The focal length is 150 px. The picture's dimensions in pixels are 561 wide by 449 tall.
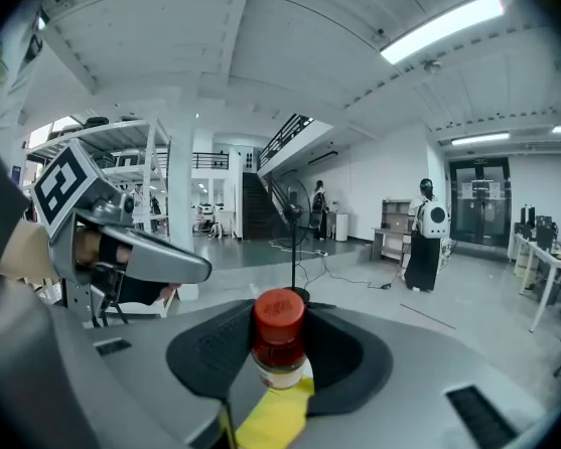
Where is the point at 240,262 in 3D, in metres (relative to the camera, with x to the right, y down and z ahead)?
(-0.617, 0.581, 2.246)

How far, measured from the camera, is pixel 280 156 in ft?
15.472

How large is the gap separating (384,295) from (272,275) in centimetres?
157.7

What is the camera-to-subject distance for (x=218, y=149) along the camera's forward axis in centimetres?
734.3

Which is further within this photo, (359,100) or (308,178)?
(308,178)

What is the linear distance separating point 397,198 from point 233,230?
414.1 centimetres

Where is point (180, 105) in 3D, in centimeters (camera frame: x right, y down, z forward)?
(-120.6, -145.0, 134.7)

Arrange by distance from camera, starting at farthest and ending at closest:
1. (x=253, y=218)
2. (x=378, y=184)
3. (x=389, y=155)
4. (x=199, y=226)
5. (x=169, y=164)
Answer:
(x=199, y=226), (x=253, y=218), (x=378, y=184), (x=389, y=155), (x=169, y=164)

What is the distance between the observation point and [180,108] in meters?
1.358

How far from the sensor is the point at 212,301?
5.436 feet

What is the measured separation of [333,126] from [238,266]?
2907 millimetres

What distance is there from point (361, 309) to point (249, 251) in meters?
2.116

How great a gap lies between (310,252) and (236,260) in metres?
1.354

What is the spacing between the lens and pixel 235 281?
1.999 m

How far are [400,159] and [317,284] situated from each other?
9.595 feet

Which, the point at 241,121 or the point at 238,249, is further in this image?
the point at 241,121

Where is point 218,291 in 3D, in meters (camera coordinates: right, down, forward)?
(-0.858, 0.925, 1.903)

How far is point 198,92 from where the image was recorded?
4.708 ft

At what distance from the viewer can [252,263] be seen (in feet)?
7.303

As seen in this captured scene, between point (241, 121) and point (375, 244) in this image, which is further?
point (241, 121)

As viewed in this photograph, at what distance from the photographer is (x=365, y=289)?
73.86 inches

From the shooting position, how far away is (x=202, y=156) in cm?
654.4

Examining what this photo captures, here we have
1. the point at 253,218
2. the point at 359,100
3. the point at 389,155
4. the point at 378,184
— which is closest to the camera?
the point at 359,100
